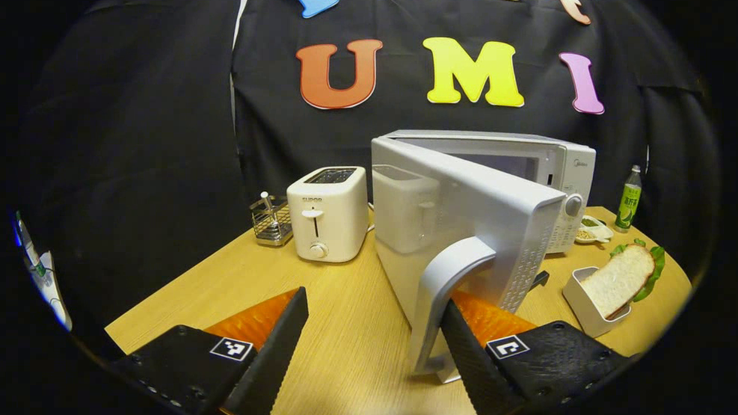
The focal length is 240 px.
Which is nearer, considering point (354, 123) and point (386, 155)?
point (386, 155)

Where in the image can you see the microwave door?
(455, 216)

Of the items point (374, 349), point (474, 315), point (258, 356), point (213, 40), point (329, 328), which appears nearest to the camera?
point (258, 356)

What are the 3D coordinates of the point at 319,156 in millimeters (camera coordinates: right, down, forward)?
(-167, -192, 772)

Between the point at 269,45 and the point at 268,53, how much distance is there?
0.127 feet

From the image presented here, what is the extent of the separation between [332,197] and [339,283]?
6.26 inches

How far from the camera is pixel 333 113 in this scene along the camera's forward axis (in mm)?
722

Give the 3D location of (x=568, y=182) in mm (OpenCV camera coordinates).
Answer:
(340, -41, 301)

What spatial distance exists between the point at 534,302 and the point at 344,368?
0.938ft

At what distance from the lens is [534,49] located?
52.3cm

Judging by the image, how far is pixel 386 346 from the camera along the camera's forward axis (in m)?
0.244

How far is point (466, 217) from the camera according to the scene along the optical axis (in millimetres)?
137

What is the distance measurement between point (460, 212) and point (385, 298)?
243 mm

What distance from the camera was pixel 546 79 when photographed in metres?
0.554

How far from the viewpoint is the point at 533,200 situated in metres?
0.091

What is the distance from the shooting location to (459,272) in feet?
0.366

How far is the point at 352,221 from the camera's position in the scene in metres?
0.414

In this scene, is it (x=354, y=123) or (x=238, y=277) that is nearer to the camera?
(x=238, y=277)
